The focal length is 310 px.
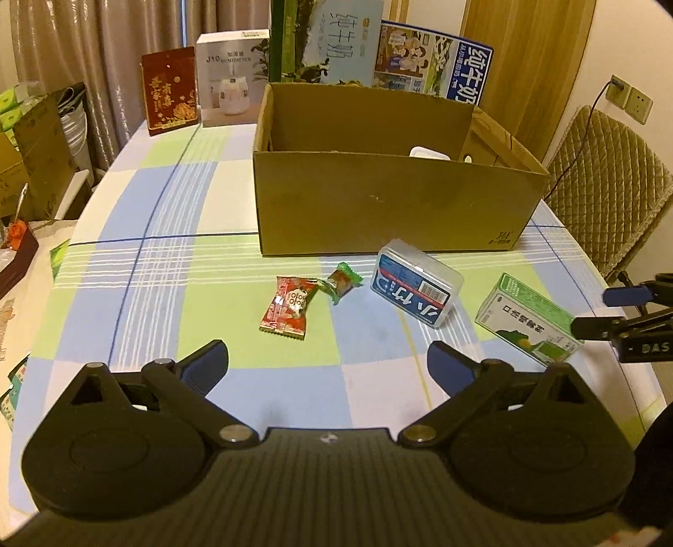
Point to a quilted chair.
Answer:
(606,184)

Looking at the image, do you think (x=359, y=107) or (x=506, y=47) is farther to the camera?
(x=506, y=47)

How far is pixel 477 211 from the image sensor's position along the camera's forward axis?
32.7 cm

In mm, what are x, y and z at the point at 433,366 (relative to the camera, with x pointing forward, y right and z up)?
(125, 45, -43)

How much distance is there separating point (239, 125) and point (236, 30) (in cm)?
96.9

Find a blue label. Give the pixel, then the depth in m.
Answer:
(416, 286), 0.287 m

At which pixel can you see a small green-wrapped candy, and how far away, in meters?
(341, 282), 0.318 meters

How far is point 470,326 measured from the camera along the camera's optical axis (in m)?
0.31

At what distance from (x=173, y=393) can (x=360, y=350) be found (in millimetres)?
225

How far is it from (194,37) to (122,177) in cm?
108.2

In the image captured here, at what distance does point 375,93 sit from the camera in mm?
411

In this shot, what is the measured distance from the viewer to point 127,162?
45.9cm

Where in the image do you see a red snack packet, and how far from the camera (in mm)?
(288, 307), 291 mm

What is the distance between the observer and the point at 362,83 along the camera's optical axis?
554 millimetres

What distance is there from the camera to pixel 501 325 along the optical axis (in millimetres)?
288

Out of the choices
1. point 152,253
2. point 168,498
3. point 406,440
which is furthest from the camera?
point 152,253

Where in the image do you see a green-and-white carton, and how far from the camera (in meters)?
(530, 319), 0.261 meters

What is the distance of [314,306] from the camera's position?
1.018ft

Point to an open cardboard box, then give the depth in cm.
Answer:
(391, 202), 30.4 cm

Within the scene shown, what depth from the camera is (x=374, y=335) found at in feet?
0.96

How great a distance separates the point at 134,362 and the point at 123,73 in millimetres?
1535

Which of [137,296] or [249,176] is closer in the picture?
[137,296]

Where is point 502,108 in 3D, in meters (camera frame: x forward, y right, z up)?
(0.749, 0.520, 0.476)
